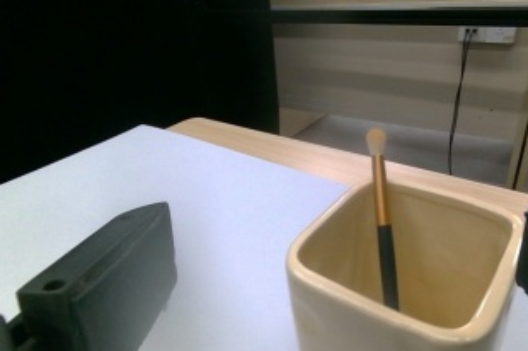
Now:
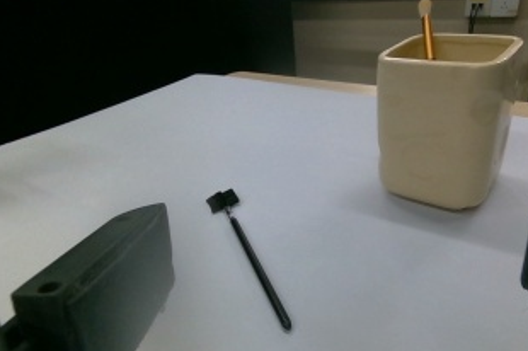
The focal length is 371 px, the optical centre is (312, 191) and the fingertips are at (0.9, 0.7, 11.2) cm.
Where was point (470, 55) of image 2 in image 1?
[444, 225]
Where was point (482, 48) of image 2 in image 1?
[461, 216]
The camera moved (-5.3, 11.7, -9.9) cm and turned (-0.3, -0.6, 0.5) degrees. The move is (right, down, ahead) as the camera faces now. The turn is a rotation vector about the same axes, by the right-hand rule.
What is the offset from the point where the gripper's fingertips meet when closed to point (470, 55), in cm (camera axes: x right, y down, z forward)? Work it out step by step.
Match in image 1: (444, 225)
Lens distortion: small
Without the rotation = (444, 225) rotated by (0.3, 0.6, -0.5) degrees = (449, 222)
Parallax in y = 222 - 55 = 167 px
Pixels from centre = 222 - 191 = 31 px
Depth = (focal length · move down - pixels from centre · move ahead) / parallax = (371 · 11.7 - 31 · (-9.9)) / 167 = (4340.7 - (-306.9)) / 167 = 4647.6 / 167 = 27.8 cm
Right of the camera = (x - centre x) · depth / focal length = (470 - 312) · 27.8 / 371 = 11.8 cm
Down from the camera = (y - centre y) · depth / focal length = (55 - 191) · 27.8 / 371 = -10.2 cm
From the fingertips = (right, down, depth) - fingertips = (11.8, -10.2, 27.8) - (0.9, 0.7, 11.2) = (10.9, -10.9, 16.6) cm
Between the fingers? no
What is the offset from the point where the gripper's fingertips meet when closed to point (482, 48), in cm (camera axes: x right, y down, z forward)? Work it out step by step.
Match in image 1: (461, 216)
Lens distortion: small
Without the rotation = (461, 216) rotated by (0.3, 0.6, -0.5) degrees = (466, 213)
Parallax in y = 213 - 48 = 165 px
Pixels from centre = 213 - 191 = 22 px
Depth = (focal length · move down - pixels from centre · move ahead) / parallax = (371 · 11.7 - 22 · (-9.9)) / 165 = (4340.7 - (-217.8)) / 165 = 4558.5 / 165 = 27.6 cm
Right of the camera ≈ 12.8 cm
Down from the camera ≈ -10.7 cm
From the fingertips = (right, down, depth) - fingertips = (12.8, -10.7, 27.6) - (0.9, 0.7, 11.2) = (11.9, -11.4, 16.4) cm
Between the fingers? no
